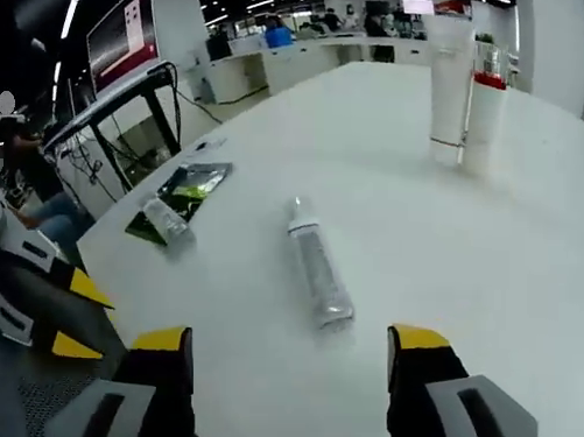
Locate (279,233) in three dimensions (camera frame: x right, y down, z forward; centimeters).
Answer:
(-1.2, 1.4, 23.4)

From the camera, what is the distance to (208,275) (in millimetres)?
211

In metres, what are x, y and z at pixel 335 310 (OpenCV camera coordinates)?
(0.026, 0.055, 0.138)

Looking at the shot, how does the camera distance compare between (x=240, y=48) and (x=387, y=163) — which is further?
(x=240, y=48)

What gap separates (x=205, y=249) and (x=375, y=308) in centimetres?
16.8

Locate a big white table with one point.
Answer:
[520, 274]

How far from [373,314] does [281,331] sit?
0.07 metres

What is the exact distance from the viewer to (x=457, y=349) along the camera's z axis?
0.12m

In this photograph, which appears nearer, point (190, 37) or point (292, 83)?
point (292, 83)

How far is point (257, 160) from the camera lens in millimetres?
350

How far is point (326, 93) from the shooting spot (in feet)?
1.81

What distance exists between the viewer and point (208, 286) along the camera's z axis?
20.3cm

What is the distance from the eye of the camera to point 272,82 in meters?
2.75

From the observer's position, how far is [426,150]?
298 mm

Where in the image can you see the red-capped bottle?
(486, 122)

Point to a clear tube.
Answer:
[316,262]

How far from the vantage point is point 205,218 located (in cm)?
27.3

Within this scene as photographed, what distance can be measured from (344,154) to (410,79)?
517mm

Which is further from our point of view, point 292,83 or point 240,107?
point 240,107

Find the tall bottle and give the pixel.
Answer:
(450, 82)

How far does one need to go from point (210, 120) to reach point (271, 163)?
124.76 inches
